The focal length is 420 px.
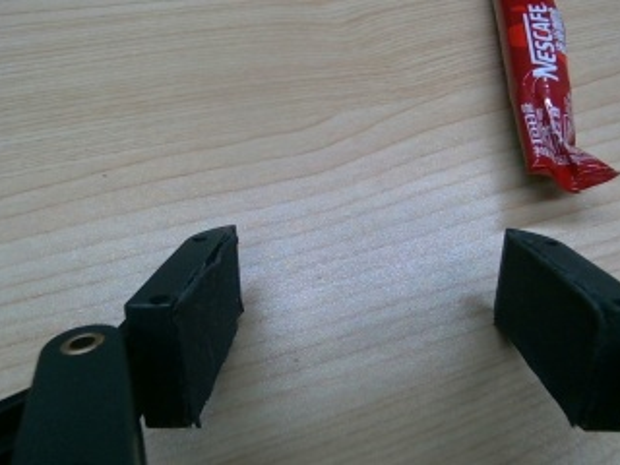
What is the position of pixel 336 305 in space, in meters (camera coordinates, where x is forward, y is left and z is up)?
(0.107, -0.007, -0.018)

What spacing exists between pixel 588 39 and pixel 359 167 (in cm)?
11.2

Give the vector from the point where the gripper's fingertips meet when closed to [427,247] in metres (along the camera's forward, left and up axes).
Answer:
(0.002, -0.017, 0.002)

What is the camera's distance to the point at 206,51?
156 mm

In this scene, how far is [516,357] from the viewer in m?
0.099

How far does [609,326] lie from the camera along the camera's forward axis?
6.0 cm

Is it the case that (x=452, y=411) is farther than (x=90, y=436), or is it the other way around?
(x=452, y=411)

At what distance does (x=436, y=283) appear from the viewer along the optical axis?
10.9 centimetres

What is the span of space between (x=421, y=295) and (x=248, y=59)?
10.5 centimetres

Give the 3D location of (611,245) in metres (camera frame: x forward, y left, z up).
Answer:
(0.113, -0.085, -0.004)

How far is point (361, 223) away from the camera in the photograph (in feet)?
0.388

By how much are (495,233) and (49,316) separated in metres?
0.119

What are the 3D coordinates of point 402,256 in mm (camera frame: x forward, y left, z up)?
(113, -25, -7)

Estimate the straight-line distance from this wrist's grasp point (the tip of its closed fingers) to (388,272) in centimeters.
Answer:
0.7

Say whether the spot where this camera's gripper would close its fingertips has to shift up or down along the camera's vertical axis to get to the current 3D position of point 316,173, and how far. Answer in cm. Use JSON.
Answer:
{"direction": "up", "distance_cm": 2.4}

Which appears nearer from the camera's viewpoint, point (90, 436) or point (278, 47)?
point (90, 436)

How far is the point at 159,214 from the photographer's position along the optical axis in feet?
0.398

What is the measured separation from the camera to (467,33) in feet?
0.523

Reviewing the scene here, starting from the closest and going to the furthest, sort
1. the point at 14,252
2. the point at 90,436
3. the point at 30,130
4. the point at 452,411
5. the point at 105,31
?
the point at 90,436, the point at 452,411, the point at 14,252, the point at 30,130, the point at 105,31

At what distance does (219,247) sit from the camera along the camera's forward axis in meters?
0.083

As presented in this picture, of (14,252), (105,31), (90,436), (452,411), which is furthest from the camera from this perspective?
(105,31)

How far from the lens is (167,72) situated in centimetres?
15.0

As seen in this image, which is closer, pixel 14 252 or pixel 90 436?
pixel 90 436

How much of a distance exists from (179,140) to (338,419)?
0.311ft

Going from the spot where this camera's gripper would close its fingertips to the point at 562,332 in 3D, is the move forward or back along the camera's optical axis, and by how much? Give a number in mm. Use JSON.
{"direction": "back", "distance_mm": 43}

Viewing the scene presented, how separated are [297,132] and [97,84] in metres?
0.073

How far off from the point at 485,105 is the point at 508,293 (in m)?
0.081
